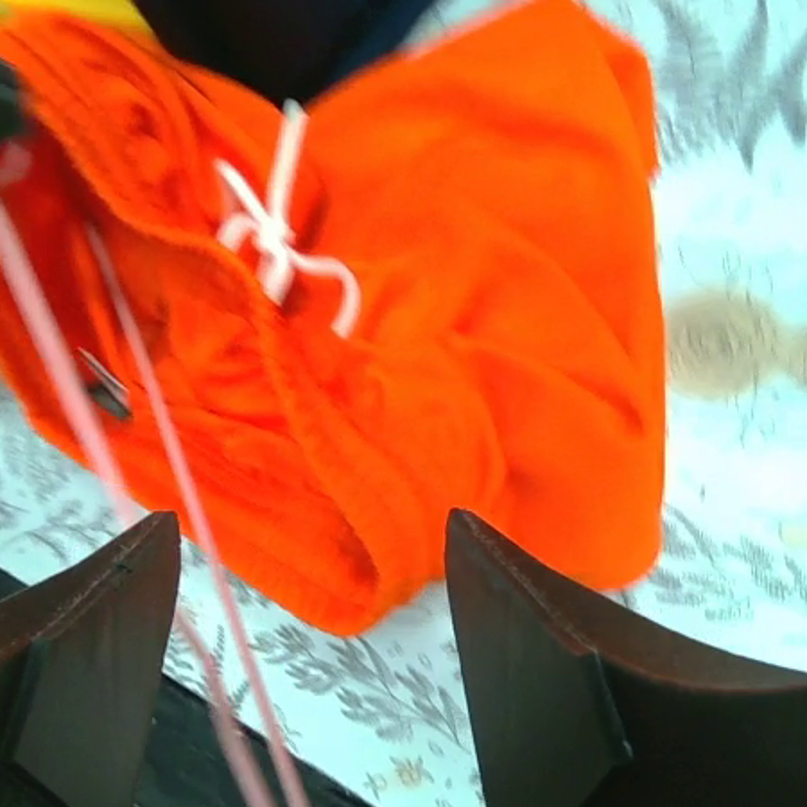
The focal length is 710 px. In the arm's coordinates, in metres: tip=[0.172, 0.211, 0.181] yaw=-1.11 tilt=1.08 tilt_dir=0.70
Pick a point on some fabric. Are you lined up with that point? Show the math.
Fabric: at (474, 171)
Going straight down, the gripper lands at: (480, 538)
Offset right in the image ≈ 0.008 m
Offset up in the image ≈ 0.156 m
Image right, in the arm's axes = (cos(yaw), sin(yaw)) = (cos(-1.11), sin(-1.11)) = (0.445, -0.896)
Image up, in the arm's axes = (-sin(yaw), cos(yaw)) = (0.896, 0.445)
Move = offset right × image right + offset up × image up = 0.008 × (0.445, -0.896) + 0.156 × (0.896, 0.445) = (0.143, 0.062) m
New position = tip + move = (0.172, 0.211) + (0.143, 0.062) = (0.315, 0.273) m
Length of the move = √(0.143² + 0.062²) = 0.156 m
Lined up (within 0.02 m)? 0.156 ≥ 0.02, so no
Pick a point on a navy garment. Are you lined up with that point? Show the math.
Navy garment: at (287, 49)
Going straight down, the gripper lands at: (480, 538)
Offset right in the image ≈ -0.070 m
Offset up in the image ≈ 0.221 m
Image right, in the arm's axes = (cos(yaw), sin(yaw)) = (cos(-1.11), sin(-1.11)) = (0.445, -0.896)
Image up, in the arm's axes = (-sin(yaw), cos(yaw)) = (0.896, 0.445)
Move = offset right × image right + offset up × image up = -0.070 × (0.445, -0.896) + 0.221 × (0.896, 0.445) = (0.167, 0.161) m
New position = tip + move = (0.172, 0.211) + (0.167, 0.161) = (0.339, 0.372) m
Length of the move = √(0.167² + 0.161²) = 0.232 m
Lined up (within 0.02 m)? 0.232 ≥ 0.02, so no
